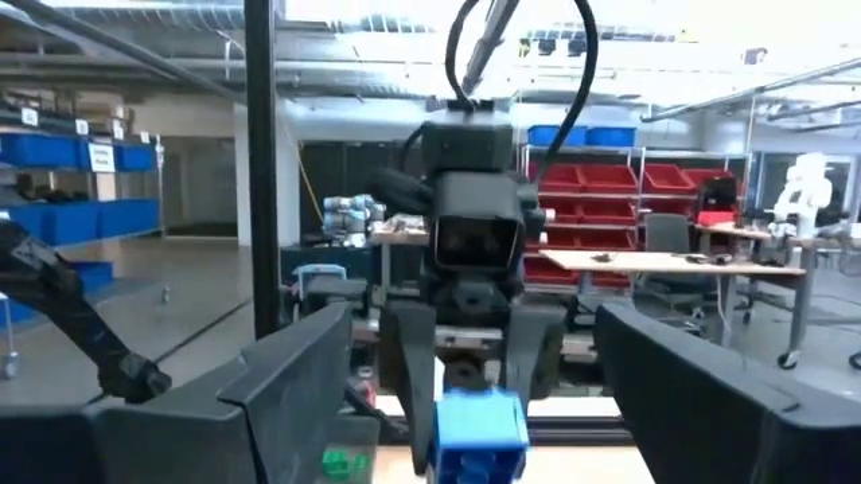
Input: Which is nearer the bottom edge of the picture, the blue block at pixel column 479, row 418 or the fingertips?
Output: The blue block at pixel column 479, row 418.
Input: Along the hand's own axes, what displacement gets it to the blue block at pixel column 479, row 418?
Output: Right: 0.006 m, down: 0.057 m and forward: 0.028 m.
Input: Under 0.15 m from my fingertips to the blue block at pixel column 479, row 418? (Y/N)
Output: Y.
